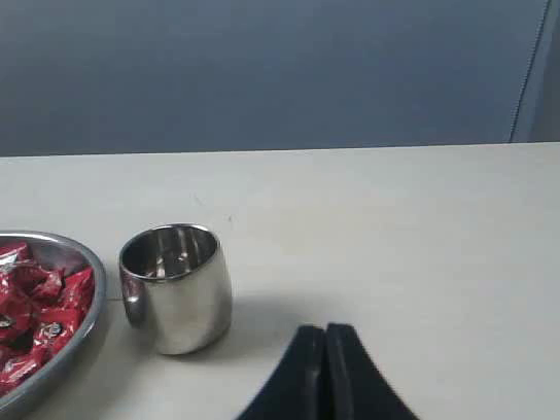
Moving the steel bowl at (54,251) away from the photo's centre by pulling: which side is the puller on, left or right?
Left
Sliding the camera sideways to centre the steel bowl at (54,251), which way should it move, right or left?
Left
